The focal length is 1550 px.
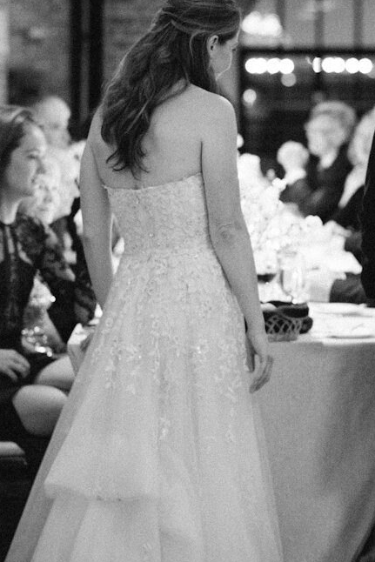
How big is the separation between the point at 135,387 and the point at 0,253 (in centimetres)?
129

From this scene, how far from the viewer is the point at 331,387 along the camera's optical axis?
4008 millimetres

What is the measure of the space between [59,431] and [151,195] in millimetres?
593

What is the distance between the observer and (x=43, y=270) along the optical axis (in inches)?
189

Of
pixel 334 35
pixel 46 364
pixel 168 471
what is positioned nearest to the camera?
pixel 168 471

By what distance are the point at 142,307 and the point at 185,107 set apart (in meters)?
0.47

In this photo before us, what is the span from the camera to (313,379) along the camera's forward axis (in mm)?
4004

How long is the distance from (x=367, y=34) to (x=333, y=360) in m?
12.7

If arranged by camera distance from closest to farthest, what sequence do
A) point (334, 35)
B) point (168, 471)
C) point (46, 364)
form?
point (168, 471) → point (46, 364) → point (334, 35)

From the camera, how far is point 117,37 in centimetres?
879

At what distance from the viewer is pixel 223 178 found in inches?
138

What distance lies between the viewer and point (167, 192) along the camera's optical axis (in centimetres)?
352

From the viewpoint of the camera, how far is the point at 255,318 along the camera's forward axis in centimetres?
360

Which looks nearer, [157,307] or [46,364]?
[157,307]

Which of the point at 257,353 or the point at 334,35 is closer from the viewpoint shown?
the point at 257,353

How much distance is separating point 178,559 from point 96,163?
0.92m

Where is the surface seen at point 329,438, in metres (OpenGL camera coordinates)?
(0.37, -0.40, -4.03)

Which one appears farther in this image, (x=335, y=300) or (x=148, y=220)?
(x=335, y=300)

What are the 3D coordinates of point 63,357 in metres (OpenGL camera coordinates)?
(-0.40, -0.24, -5.01)

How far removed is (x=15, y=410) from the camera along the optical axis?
179 inches

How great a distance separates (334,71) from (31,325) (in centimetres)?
1170

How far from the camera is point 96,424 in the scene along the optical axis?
11.6 feet

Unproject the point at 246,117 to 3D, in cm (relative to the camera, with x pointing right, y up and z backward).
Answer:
(62, 172, -1617)
